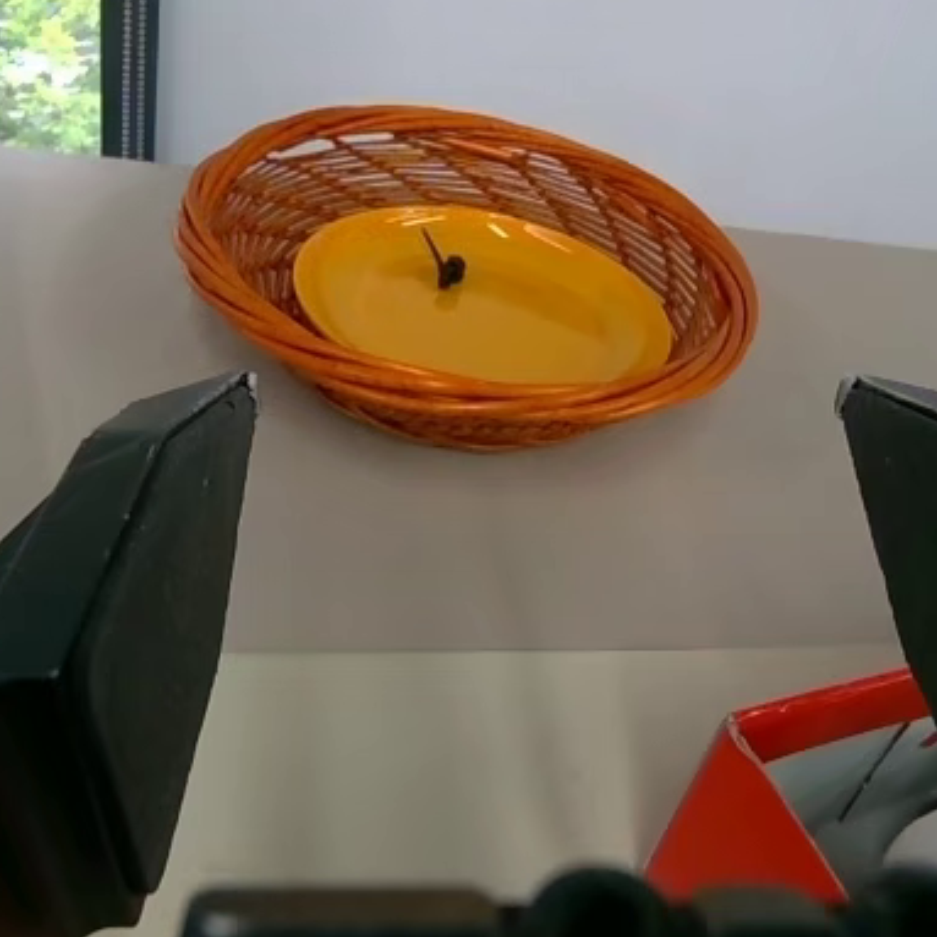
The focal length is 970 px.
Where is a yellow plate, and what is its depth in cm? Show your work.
Position in the image: (473, 294)
Opposite edges: (297, 264), (671, 328)
Apparent size = sqrt((671 - 297)^2 + (328 - 264)^2) = 379 px
Actual size ≈ 18.4 cm
Distance from the camera = focal length * actual size / apparent size = 970 * 18.4 / 379 = 47.1 cm
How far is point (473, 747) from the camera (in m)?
0.304
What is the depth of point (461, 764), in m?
0.298
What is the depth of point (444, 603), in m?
0.350
